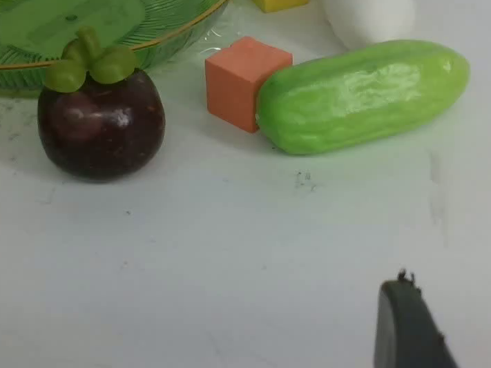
In this image, is the cucumber near (x=357, y=97) narrower than 3 centimetres? Reply YES or NO.
Answer: NO
From the image, estimate how long the cucumber near (x=357, y=97) really is. Reply in plain English.
Answer: A ruler laid along the cucumber near (x=357, y=97) would read about 11.5 centimetres.
